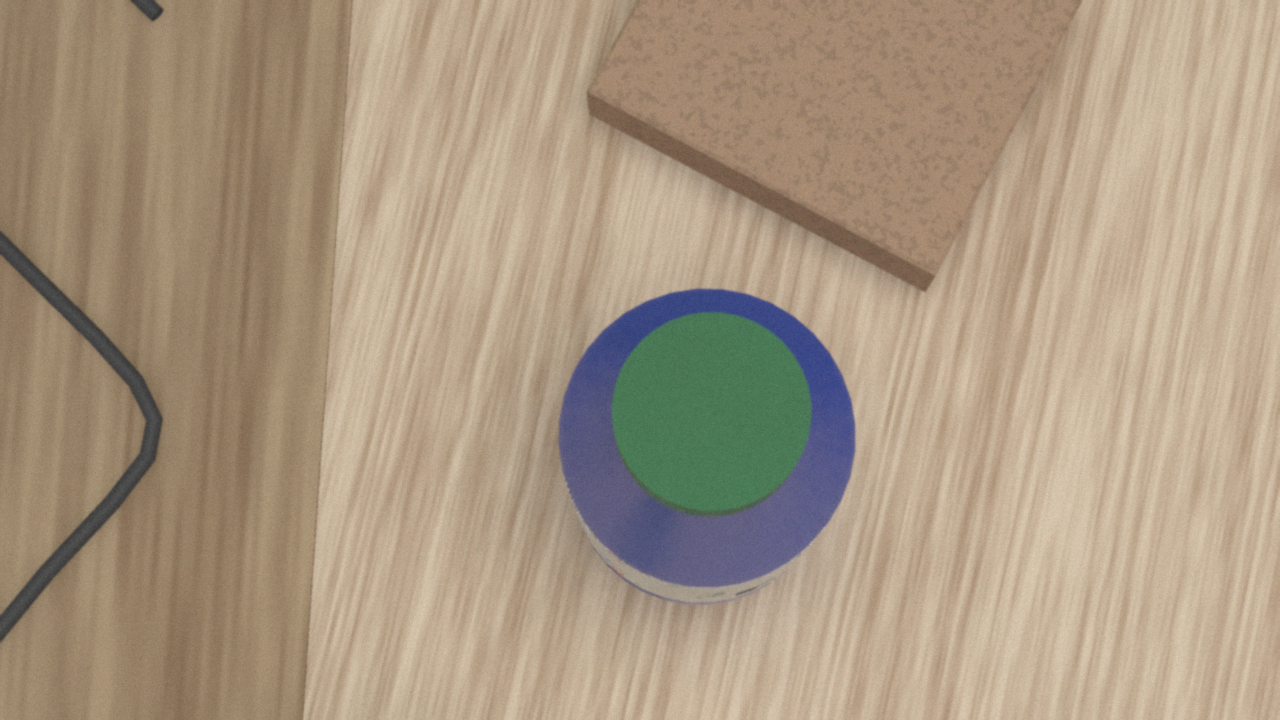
The distance separating the spot at pixel x=434, y=77 and the bottle near x=705, y=444 is roughly 15.5 centimetres.
In this image, the depth of the bottle near x=705, y=444 is roughly 42.4 centimetres.
The depth offset of the spot at pixel x=434, y=77 relative to the spot at pixel x=753, y=339 is 12.8 centimetres.
